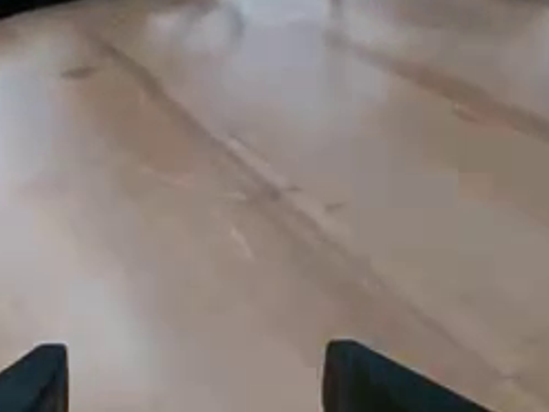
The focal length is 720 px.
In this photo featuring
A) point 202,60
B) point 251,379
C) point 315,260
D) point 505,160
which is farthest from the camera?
point 202,60

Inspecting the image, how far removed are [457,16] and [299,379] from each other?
0.928 feet

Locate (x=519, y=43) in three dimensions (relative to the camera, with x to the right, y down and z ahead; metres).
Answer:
(0.110, -0.074, 0.364)

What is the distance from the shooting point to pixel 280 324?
192 millimetres

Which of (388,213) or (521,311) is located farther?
(388,213)

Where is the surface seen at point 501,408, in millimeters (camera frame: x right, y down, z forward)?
(48, 44, 164)

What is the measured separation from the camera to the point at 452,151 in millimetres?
272

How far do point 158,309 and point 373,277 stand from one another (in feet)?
0.198

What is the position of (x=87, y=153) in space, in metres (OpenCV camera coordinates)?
(-0.077, -0.021, 0.289)

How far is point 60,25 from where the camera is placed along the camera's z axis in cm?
44.9

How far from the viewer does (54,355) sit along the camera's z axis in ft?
0.309

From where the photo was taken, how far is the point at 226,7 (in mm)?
451

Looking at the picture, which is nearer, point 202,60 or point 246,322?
point 246,322

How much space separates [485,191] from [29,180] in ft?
0.537

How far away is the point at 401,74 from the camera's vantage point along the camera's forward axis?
0.339m

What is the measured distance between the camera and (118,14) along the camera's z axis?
463mm

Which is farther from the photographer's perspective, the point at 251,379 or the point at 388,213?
the point at 388,213

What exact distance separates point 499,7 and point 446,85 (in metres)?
0.111

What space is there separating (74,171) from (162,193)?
4.4cm

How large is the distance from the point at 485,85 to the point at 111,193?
0.539 feet

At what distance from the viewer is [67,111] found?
12.88 inches

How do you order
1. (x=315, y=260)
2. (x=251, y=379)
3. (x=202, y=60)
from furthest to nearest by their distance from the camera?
(x=202, y=60) > (x=315, y=260) > (x=251, y=379)

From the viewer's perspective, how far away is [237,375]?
0.574 feet
